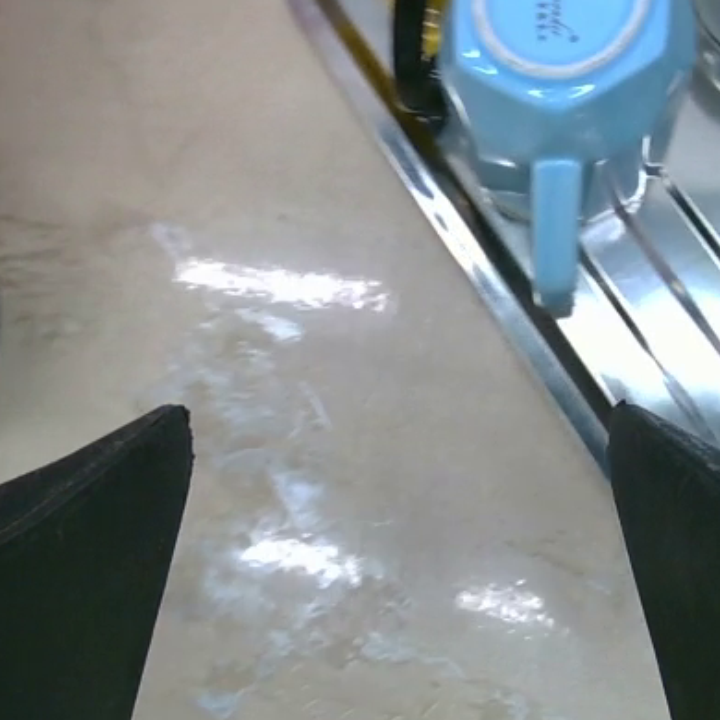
Operator: Which side of the image, left or right, is farther from the light blue mug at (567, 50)?
[1] right
[2] left
Robot: 2
Operator: If the light blue mug were slid left in the camera's view with the gripper held still, would the two get closer?
[1] yes
[2] no
Robot: 1
